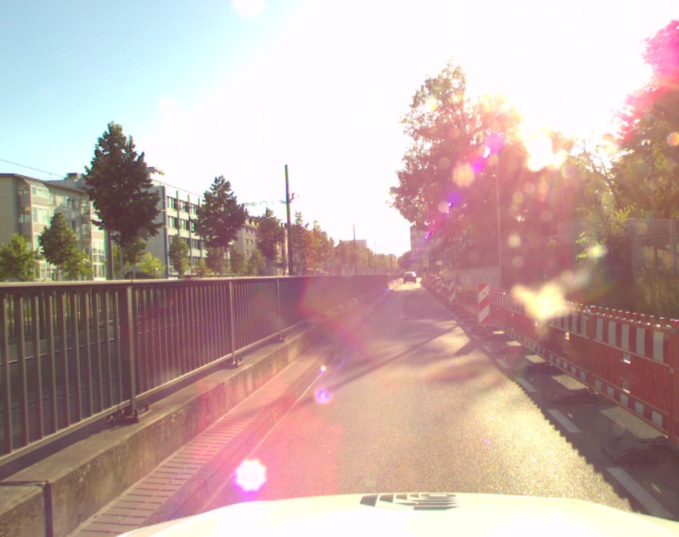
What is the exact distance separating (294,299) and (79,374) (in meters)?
6.91

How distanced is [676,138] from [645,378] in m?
34.7

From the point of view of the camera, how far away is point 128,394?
4431 mm

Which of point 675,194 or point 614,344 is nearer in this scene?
point 614,344

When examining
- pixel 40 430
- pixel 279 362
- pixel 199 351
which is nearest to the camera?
pixel 40 430

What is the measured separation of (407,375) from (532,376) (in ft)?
6.18

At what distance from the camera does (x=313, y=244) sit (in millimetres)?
48608

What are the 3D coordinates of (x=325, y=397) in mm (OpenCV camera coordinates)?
(-142, 1609, 7477)

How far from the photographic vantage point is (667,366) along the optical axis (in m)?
4.69

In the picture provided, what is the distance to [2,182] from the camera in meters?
65.8

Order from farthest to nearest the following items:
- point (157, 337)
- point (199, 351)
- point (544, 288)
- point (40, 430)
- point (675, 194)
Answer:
point (675, 194) > point (544, 288) > point (199, 351) > point (157, 337) > point (40, 430)

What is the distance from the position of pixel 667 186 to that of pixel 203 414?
125 feet

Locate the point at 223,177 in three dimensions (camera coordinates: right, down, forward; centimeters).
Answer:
(-536, -427, 2861)

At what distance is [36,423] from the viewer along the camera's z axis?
340cm

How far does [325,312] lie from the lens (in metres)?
14.2

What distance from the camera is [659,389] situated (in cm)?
486

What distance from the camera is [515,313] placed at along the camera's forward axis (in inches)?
464

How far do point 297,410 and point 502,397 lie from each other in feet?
8.22

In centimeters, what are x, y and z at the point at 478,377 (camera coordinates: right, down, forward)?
(210, 160, 855)

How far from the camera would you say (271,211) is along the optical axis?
127ft

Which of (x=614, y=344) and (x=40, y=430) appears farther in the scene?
(x=614, y=344)

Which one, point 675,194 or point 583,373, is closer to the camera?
point 583,373

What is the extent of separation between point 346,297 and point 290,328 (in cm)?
898
